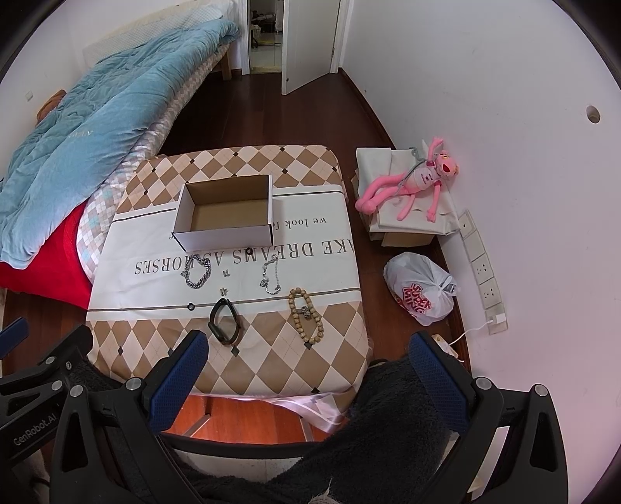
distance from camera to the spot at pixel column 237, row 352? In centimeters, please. 35.9
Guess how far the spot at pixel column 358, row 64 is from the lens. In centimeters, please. 135.9
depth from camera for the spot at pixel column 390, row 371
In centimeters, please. 36.3
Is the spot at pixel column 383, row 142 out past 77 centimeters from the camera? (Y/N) Y
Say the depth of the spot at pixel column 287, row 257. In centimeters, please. 43.8
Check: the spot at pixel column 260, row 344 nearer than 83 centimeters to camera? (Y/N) Y
